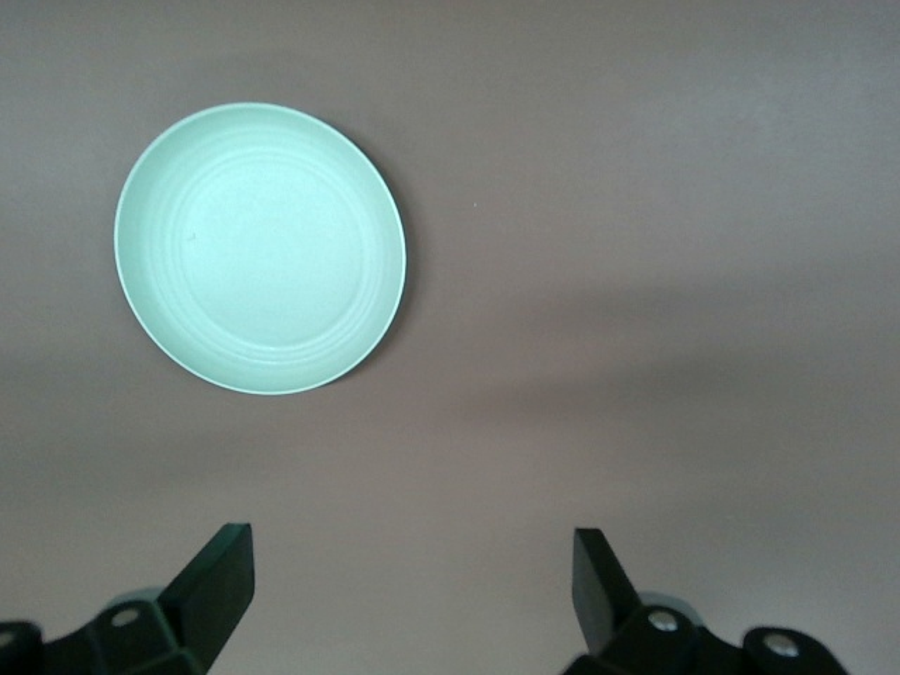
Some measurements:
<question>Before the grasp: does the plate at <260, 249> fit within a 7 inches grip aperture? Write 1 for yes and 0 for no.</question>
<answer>0</answer>
